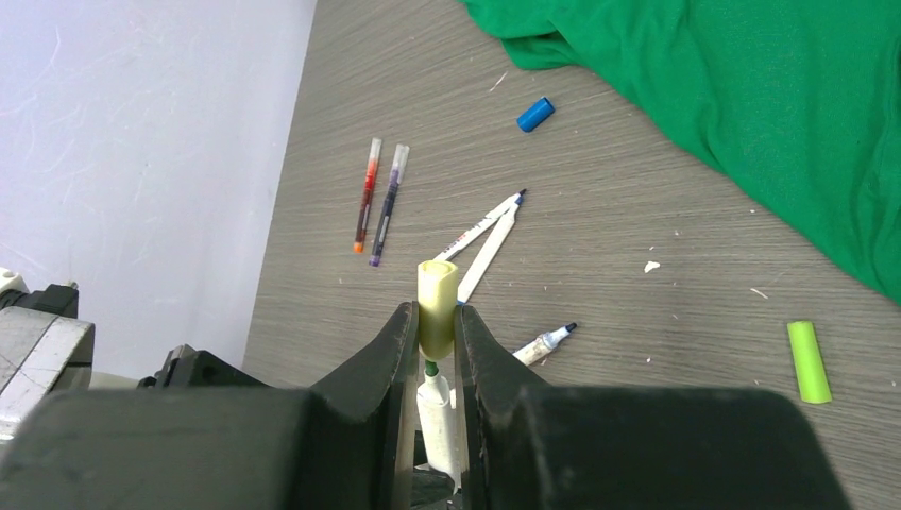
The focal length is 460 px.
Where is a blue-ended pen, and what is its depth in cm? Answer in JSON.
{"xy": [402, 151], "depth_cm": 52.0}
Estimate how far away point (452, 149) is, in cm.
47.2
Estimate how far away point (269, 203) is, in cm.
77.6
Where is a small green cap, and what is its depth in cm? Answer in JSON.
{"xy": [802, 337], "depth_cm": 24.0}
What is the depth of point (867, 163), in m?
0.233
